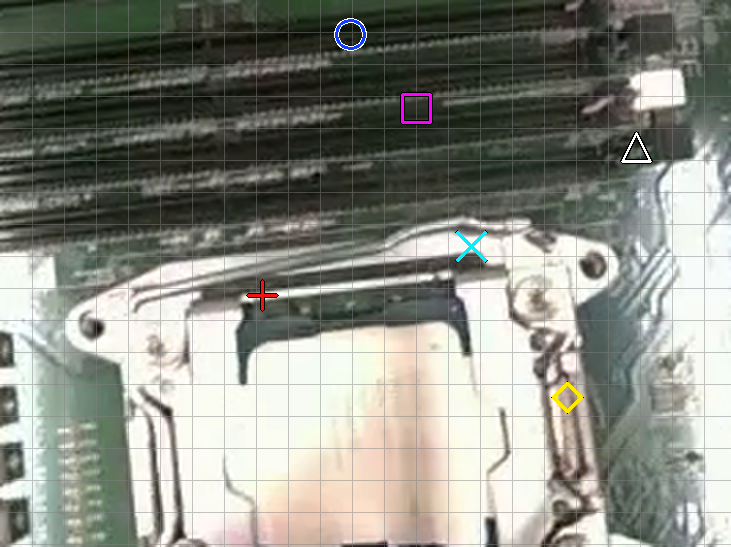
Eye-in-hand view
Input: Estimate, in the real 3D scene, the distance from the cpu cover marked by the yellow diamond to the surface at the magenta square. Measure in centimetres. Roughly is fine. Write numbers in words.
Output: Six centimetres
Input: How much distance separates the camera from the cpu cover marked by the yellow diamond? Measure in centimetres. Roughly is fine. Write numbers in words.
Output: Twenty centimetres
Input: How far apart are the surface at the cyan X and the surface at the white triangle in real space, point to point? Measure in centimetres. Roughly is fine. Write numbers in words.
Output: Four centimetres
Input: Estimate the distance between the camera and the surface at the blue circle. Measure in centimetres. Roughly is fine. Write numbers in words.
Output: Twenty-one centimetres
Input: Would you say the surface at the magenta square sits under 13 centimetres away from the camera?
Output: No
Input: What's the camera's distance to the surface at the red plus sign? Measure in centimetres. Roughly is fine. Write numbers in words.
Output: Twenty centimetres
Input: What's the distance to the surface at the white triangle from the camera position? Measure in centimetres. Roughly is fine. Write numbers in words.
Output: Twenty centimetres
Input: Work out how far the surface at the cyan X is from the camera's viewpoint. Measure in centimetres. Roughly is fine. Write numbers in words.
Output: Twenty centimetres
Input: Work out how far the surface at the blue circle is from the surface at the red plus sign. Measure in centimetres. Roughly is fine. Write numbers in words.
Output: Five centimetres
